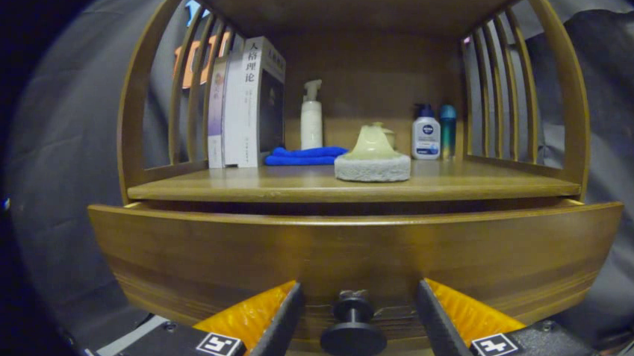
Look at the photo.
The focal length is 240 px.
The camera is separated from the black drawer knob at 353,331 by 10.4 centimetres.
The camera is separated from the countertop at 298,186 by 20.8 centimetres.
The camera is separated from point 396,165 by 20.5 centimetres.
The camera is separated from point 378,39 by 48.4 centimetres.
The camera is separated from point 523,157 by 28.8 centimetres.
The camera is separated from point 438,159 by 48.4 centimetres.
